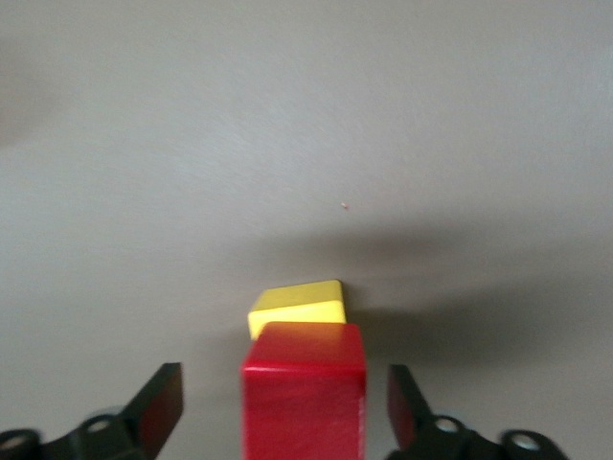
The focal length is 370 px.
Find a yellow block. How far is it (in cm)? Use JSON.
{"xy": [299, 305], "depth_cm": 20.4}
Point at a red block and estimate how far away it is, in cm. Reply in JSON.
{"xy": [305, 388], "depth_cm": 14.6}
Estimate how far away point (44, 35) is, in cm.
22.7
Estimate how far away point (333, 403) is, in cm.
14.6
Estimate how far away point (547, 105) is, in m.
0.219
